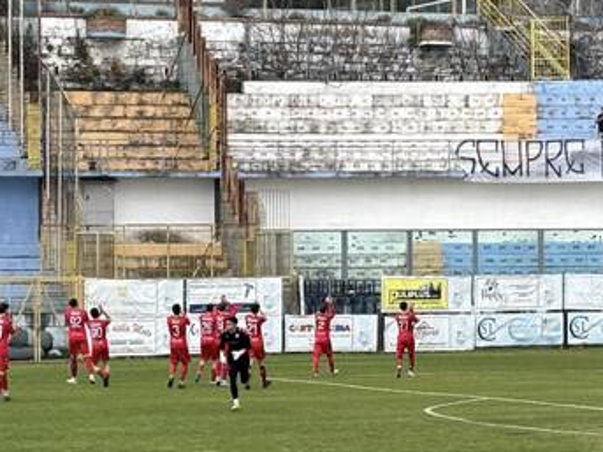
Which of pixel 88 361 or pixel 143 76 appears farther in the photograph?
pixel 143 76

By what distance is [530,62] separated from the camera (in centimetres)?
7658

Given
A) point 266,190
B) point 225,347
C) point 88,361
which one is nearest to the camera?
point 225,347

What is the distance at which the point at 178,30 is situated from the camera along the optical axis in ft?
252

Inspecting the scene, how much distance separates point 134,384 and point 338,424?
521 inches

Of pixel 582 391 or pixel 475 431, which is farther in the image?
pixel 582 391

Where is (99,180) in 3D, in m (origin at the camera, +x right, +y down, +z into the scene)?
(-6.99, -1.58, 68.45)

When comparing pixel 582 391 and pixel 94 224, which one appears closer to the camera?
pixel 582 391

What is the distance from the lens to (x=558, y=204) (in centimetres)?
6965

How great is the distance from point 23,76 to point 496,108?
1695cm

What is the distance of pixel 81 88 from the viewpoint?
73.2m

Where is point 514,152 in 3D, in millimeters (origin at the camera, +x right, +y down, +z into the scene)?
(7438, -2582, 68572)

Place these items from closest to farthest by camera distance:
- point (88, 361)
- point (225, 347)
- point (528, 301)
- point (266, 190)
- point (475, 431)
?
point (475, 431)
point (225, 347)
point (88, 361)
point (528, 301)
point (266, 190)

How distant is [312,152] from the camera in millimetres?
69029

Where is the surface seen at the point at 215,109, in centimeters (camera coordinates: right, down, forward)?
(-302, -407, 6910)

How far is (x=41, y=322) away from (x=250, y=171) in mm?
13657

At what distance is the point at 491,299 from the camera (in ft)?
189

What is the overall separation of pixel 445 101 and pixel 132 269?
49.2ft

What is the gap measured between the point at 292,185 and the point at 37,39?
11.0m

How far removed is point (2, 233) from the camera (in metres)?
67.3

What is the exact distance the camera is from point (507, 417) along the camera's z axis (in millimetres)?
32176

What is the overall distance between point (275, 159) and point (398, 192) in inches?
181

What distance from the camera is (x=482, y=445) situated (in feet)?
89.3
